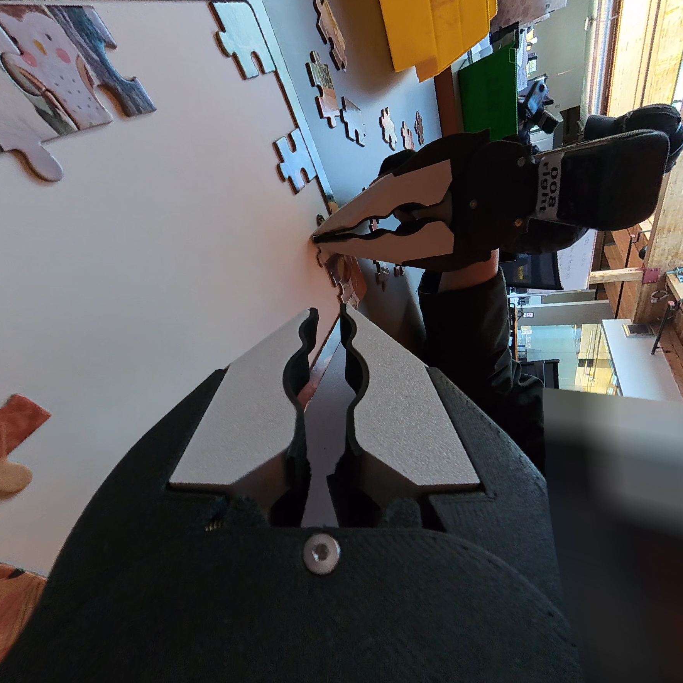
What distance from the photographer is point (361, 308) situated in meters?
0.286

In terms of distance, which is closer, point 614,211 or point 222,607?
point 222,607

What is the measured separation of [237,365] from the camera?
9.6cm

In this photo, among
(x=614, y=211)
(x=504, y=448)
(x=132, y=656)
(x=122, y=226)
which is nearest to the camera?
(x=132, y=656)

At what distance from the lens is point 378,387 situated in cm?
8.9

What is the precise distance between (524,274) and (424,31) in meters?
1.390

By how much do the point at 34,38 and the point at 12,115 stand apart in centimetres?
2.7

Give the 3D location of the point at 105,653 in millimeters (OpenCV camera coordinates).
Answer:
(-31, 41, 41)

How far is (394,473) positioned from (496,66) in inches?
33.48

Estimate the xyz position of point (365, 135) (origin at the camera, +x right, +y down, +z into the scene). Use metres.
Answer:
(0.023, -0.198, 0.295)

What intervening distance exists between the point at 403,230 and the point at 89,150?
0.182 meters

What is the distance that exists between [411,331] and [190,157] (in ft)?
1.092

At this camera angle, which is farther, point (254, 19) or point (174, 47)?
point (254, 19)

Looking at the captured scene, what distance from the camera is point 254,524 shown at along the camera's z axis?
0.187 ft

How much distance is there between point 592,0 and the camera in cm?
435.8

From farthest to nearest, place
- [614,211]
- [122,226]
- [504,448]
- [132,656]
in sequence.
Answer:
[614,211] → [122,226] → [504,448] → [132,656]

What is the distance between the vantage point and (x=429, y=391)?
88 mm

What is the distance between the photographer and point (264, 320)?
0.174 meters

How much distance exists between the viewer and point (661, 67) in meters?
4.667

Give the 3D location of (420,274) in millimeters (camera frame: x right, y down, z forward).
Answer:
(117, -100, 464)

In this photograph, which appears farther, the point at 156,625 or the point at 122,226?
the point at 122,226

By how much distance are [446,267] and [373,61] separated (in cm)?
24.5

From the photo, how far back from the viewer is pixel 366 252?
0.220 m
